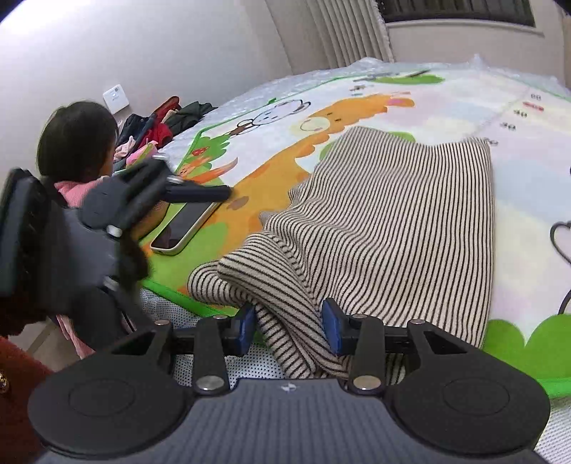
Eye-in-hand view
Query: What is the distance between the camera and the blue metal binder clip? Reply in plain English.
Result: I don't see a blue metal binder clip.
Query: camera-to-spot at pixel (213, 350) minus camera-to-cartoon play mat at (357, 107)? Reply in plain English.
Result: About -45.4 cm.
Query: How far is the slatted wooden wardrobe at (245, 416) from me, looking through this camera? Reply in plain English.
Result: I don't see any slatted wooden wardrobe in this image.
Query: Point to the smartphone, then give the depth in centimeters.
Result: (185, 225), 35.7 cm
